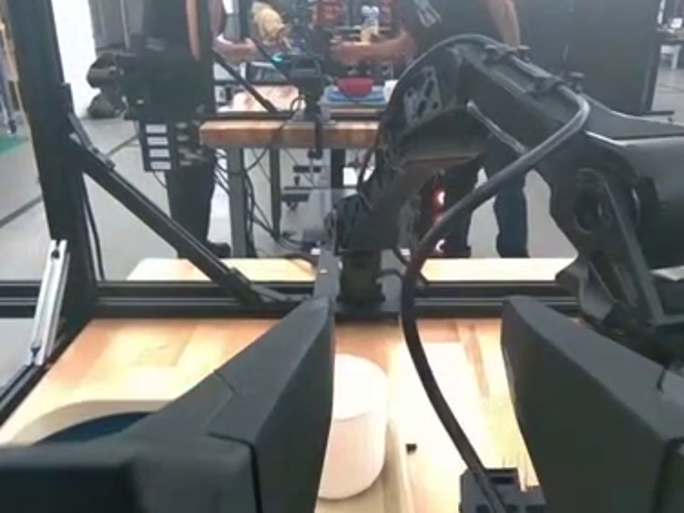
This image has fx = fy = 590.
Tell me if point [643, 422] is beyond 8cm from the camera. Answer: no
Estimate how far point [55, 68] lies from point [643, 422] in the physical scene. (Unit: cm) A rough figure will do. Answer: about 75cm
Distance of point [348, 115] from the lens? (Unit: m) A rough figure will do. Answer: about 2.22m
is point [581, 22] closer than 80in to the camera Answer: no
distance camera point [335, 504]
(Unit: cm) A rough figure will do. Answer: about 49cm
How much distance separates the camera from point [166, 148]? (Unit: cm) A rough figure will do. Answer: about 225cm
